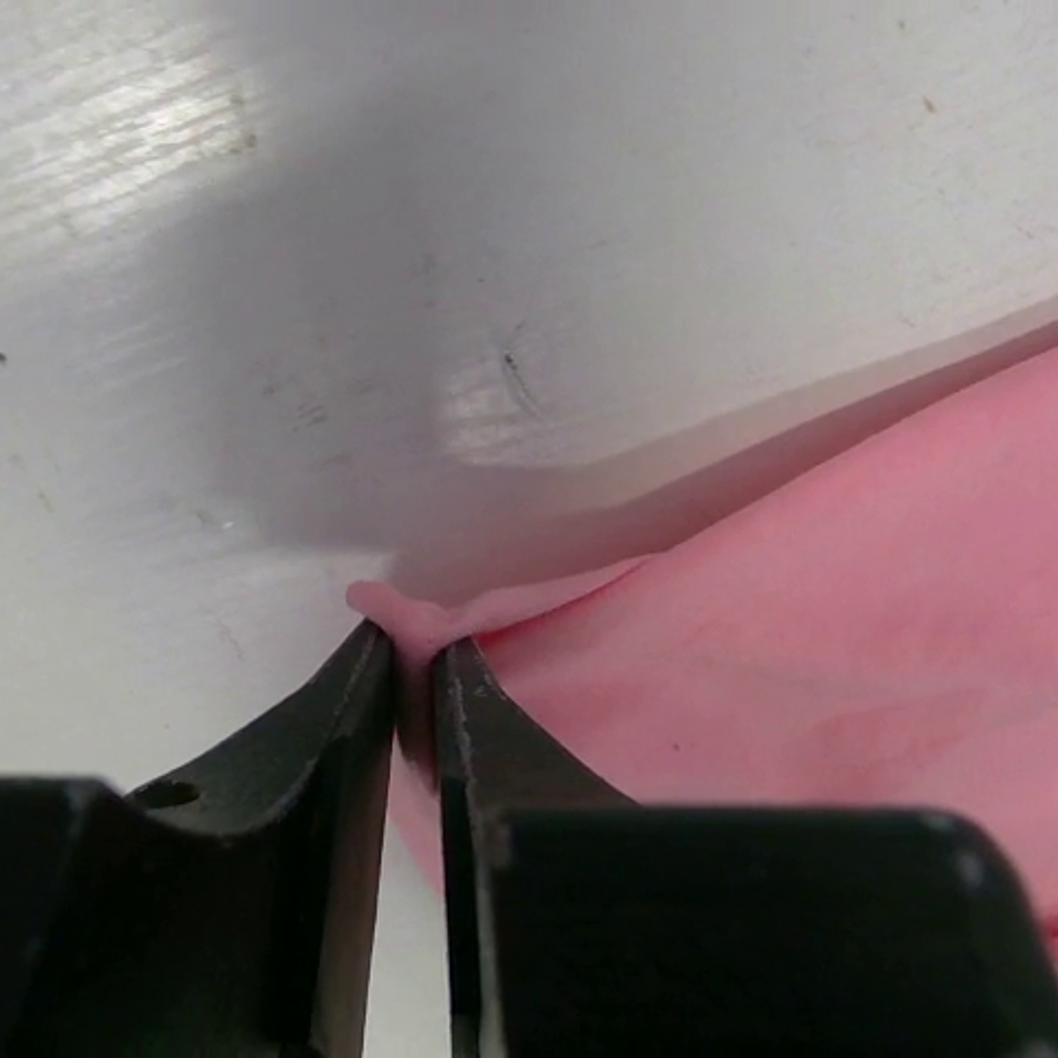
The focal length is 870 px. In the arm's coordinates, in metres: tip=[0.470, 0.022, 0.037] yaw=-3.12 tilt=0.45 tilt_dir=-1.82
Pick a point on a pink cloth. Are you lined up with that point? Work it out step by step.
Pink cloth: pixel (920, 627)
Spot straight below the gripper: (404, 572)
Gap right in the image ≈ 0.118 m
Gap up in the image ≈ -0.023 m
Image right, in the arm's axes = (cos(yaw), sin(yaw)) = (cos(-3.12), sin(-3.12)) = (-1.000, -0.022)
Image up, in the arm's axes = (-sin(yaw), cos(yaw)) = (0.022, -1.000)
Move = gap right · image right + gap up · image up = 0.118 · (-1.000, -0.022) + (-0.023) · (0.022, -1.000) = (-0.119, 0.020) m
Goal = tip + move = (0.470, 0.022) + (-0.119, 0.020) = (0.351, 0.042) m
Length of the move = √((-0.119)² + 0.020²) = 0.121 m
Lined up (within 0.02 m)? 0.121 ≥ 0.02, so no
